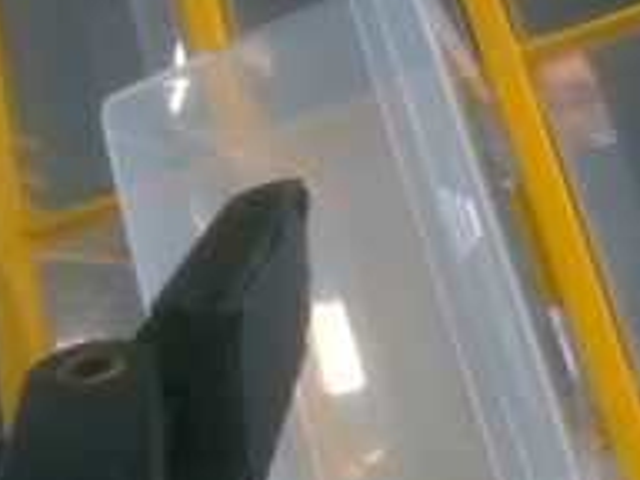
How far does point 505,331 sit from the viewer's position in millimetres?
128

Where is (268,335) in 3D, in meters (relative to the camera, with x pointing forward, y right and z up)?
(0.086, -0.006, -0.011)

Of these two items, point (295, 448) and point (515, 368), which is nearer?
point (515, 368)

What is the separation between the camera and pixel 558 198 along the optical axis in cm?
21.3

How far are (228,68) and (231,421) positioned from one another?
10.4 centimetres

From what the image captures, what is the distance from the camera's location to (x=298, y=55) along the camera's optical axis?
0.158 metres

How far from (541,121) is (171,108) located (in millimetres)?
114

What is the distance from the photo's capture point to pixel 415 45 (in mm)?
139

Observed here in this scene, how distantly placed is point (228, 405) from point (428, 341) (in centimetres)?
7.5

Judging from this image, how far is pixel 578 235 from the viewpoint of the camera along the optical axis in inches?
8.32

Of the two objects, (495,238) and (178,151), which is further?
(178,151)

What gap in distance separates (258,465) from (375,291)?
0.232 ft

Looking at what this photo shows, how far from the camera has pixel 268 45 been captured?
161 mm

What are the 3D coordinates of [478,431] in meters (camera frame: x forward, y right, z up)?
(0.142, 0.031, -0.037)

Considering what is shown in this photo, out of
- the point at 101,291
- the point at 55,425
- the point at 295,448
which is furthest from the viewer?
the point at 101,291

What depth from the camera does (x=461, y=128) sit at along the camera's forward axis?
0.135 meters

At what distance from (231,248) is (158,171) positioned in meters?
0.085

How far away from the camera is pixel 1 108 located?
0.290 m

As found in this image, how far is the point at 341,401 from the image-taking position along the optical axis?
0.151 metres

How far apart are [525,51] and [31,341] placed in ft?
0.647

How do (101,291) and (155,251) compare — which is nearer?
(155,251)

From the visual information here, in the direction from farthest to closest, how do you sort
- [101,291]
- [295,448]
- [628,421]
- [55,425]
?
[101,291], [628,421], [295,448], [55,425]

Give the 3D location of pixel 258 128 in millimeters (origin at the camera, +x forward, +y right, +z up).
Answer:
(162, -13, 25)
